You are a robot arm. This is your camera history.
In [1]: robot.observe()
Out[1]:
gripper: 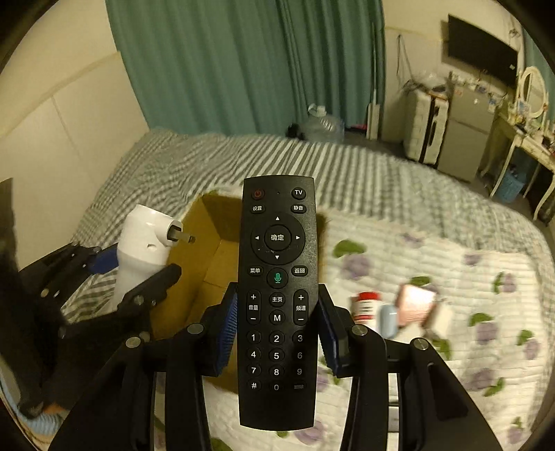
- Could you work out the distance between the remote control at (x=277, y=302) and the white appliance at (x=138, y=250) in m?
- 0.106 metres
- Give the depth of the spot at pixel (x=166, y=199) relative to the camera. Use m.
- 0.418 metres
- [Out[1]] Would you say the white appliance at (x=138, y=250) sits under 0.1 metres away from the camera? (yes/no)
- No
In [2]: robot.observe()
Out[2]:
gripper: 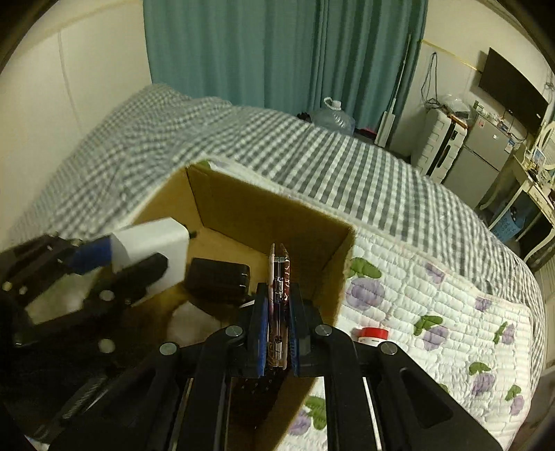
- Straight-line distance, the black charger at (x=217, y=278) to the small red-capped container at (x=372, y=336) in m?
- 0.178 metres
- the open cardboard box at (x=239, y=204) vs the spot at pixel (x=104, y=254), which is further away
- The open cardboard box at (x=239, y=204)
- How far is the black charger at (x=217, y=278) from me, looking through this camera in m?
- 0.209 metres
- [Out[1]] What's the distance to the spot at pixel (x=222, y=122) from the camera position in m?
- 1.193 metres
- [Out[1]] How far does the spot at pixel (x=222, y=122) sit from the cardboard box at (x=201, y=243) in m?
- 1.152 metres
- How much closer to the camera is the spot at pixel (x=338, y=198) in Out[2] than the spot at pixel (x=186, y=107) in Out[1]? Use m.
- 0.641 metres
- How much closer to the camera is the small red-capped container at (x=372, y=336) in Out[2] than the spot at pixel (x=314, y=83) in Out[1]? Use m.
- 1.477 metres
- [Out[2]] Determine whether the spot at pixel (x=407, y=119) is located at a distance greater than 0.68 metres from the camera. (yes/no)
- Yes
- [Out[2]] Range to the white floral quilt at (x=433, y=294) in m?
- 0.220 metres
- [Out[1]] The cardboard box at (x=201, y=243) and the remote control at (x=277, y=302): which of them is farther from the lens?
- The cardboard box
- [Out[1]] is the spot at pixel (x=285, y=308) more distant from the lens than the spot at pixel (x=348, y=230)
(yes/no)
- No
